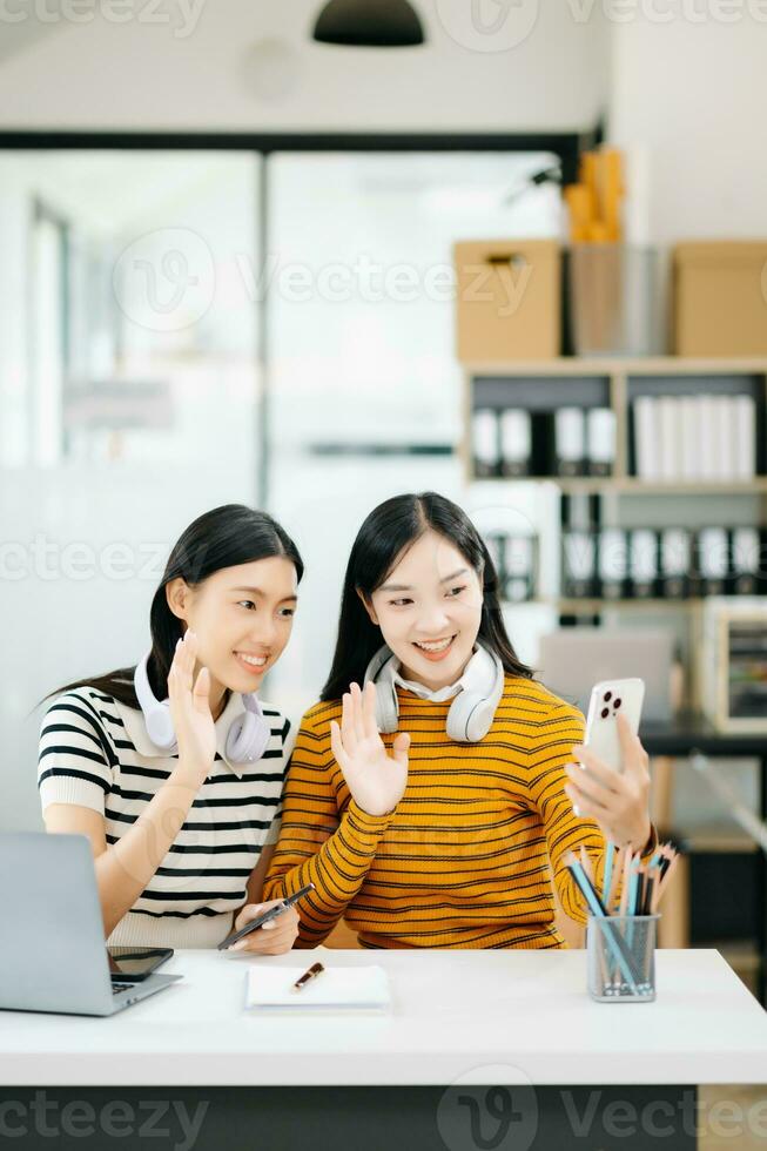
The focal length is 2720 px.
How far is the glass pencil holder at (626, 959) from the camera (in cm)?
548.9
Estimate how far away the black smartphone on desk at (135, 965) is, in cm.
561.8
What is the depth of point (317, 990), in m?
5.474
